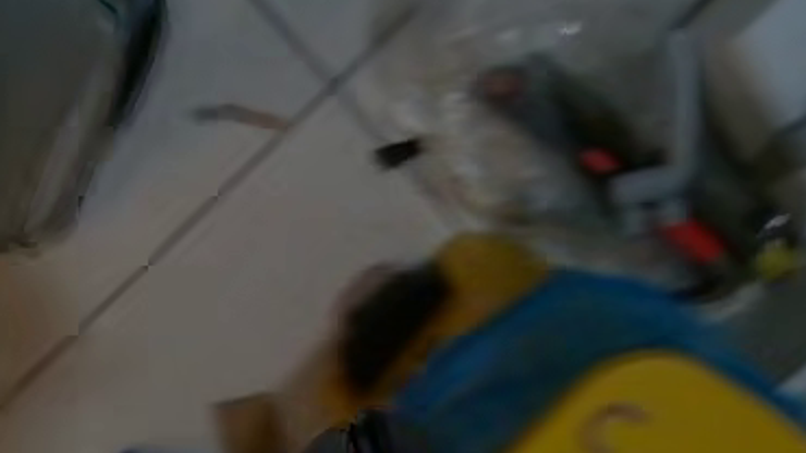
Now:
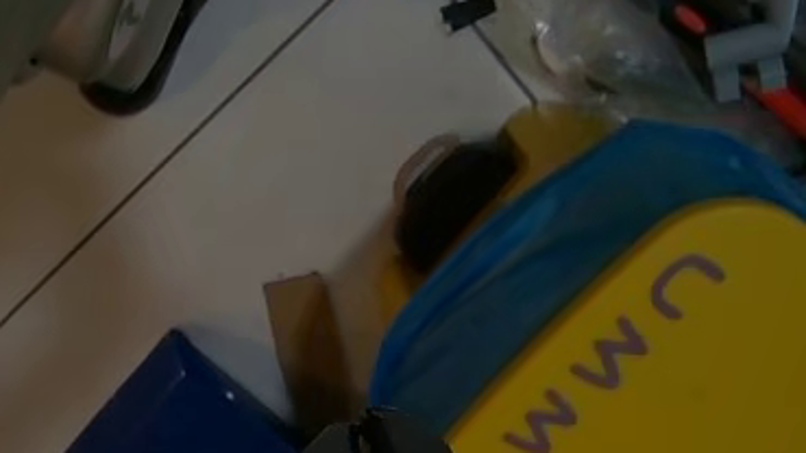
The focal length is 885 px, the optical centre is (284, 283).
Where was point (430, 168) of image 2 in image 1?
[368, 295]
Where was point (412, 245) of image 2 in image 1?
[355, 367]
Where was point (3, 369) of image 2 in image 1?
out of view
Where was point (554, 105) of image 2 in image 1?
[480, 236]
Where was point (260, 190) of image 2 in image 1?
[208, 319]
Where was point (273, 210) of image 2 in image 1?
[221, 336]
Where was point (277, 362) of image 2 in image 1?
out of view
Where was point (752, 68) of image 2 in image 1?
[654, 205]
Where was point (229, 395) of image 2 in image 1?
out of view
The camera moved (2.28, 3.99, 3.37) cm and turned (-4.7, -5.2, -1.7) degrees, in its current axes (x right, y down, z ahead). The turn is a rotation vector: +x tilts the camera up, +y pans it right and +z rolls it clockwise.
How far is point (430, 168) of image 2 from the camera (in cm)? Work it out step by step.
Match in image 1: (368, 295)
Lens distortion: small
Corrected for the turn = (368, 295) rotated by (4.7, 5.2, 1.7) degrees = (451, 226)
Parallax in y = 226 − 168 = 58 px
Pixels from centre = 226 − 283 = -57 px
Depth = (focal length × move down − pixels from centre × move ahead) ÷ parallax = (885 × 3.99 − (-57) × 3.37) ÷ 58 = (3531.15 − (-192.09)) ÷ 58 = 3723.24 ÷ 58 = 64.2 cm
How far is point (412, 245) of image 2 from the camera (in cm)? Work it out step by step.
Match in image 1: (355, 367)
Lens distortion: small
Corrected for the turn = (355, 367) rotated by (4.7, 5.2, 1.7) degrees = (435, 298)
Parallax in y = 298 − 245 = 53 px
Pixels from centre = 298 − 283 = 15 px
Depth = (focal length × move down − pixels from centre × move ahead) ÷ parallax = (885 × 3.99 − 15 × 3.37) ÷ 53 = (3531.15 − 50.55) ÷ 53 = 3480.6 ÷ 53 = 65.7 cm
